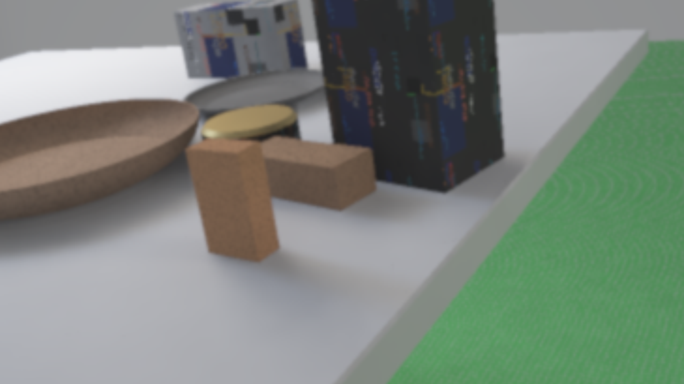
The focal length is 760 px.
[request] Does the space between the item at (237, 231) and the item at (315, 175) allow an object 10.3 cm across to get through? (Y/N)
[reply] N
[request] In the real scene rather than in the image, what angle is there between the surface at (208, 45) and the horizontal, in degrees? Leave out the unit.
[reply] 90
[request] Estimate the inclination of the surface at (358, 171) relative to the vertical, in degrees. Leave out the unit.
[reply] 0
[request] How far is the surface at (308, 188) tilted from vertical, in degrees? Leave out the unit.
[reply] 0
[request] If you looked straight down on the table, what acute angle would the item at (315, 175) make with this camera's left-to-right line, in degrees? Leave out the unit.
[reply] 40
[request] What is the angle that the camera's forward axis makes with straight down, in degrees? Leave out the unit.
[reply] 69
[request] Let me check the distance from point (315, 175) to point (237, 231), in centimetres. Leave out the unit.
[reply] 8.4
